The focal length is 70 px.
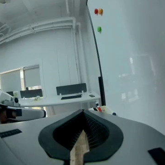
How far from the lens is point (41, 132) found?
5.0 cm

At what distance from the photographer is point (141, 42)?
0.316 feet

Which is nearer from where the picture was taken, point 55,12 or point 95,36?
point 95,36

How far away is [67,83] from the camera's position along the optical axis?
198.8cm

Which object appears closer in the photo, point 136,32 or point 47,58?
point 136,32

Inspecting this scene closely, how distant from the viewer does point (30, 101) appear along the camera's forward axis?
151.6 centimetres

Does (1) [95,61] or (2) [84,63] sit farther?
(2) [84,63]

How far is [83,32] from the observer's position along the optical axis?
74.89 inches

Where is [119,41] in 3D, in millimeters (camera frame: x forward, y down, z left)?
(162, -117, -108)

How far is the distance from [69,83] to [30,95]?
1.297 meters

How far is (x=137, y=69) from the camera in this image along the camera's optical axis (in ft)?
0.418

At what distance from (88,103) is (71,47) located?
1.777 meters

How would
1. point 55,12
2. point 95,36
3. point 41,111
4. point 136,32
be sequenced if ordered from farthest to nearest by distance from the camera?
point 55,12 > point 95,36 > point 41,111 > point 136,32

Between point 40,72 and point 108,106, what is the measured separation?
216.1 cm

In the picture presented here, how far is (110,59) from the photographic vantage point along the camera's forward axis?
0.246 meters

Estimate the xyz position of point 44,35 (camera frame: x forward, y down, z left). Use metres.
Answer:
(1.832, -1.512, 1.298)

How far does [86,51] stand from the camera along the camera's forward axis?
195.0 cm

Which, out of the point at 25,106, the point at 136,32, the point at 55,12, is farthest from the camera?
the point at 55,12

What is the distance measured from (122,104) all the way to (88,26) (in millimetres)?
2207

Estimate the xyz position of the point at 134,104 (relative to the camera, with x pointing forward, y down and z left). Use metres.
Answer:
(0.154, 0.061, -0.135)

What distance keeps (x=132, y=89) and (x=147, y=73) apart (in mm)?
61

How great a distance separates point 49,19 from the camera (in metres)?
1.410

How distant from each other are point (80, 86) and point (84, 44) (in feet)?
4.243
